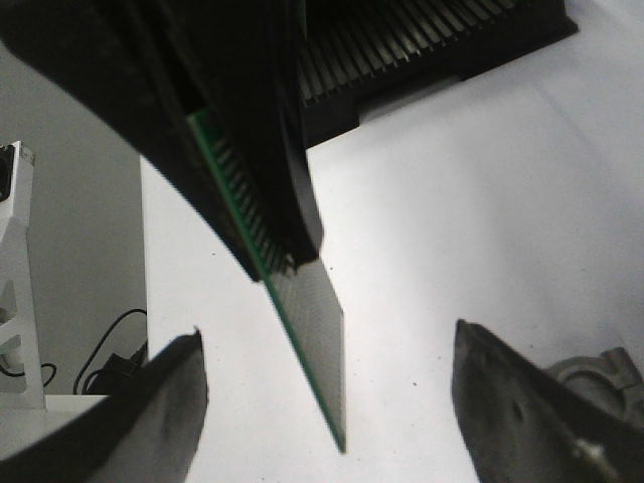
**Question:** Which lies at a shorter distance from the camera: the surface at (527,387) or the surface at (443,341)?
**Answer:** the surface at (527,387)

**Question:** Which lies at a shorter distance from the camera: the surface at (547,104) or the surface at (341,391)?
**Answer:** the surface at (341,391)

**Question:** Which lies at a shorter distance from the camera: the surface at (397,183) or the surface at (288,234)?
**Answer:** the surface at (288,234)

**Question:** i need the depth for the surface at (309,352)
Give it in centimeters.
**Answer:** 10.7 centimeters

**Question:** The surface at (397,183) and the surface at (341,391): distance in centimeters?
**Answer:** 24.5 centimeters

